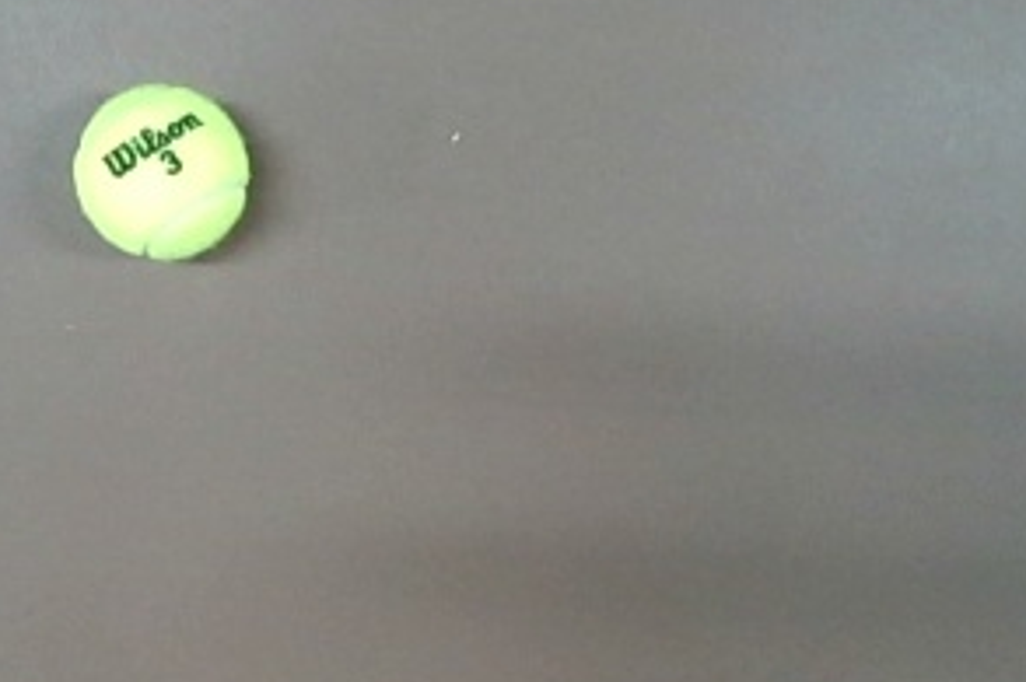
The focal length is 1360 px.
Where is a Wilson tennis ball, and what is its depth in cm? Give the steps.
Pixel: (159, 169)
Opposite edges: (161, 85), (161, 260)
Apparent size = 260 - 85 = 175 px
Actual size: about 6.7 cm
Distance = focal length * actual size / apparent size = 1360 * 6.7 / 175 = 52.1 cm
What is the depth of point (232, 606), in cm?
61.6
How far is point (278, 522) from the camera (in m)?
0.609
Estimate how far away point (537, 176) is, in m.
0.581
